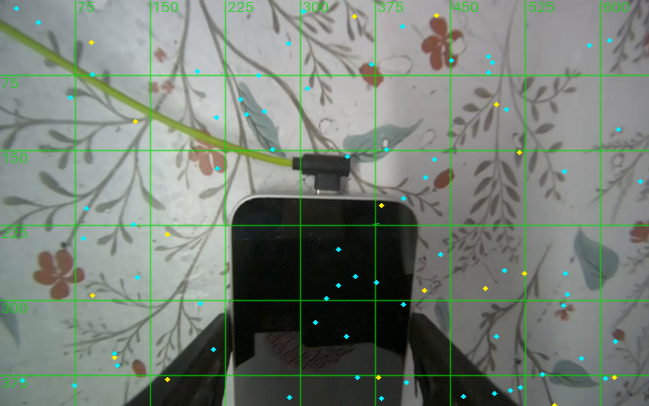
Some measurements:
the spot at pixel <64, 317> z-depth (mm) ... 92
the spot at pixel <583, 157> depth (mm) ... 101
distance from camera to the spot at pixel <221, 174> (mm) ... 88
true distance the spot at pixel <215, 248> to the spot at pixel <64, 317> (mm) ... 67
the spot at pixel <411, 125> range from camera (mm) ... 92
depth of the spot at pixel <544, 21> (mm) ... 90
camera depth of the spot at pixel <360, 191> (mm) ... 94
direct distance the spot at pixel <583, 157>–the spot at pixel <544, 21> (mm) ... 57
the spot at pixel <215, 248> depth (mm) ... 93
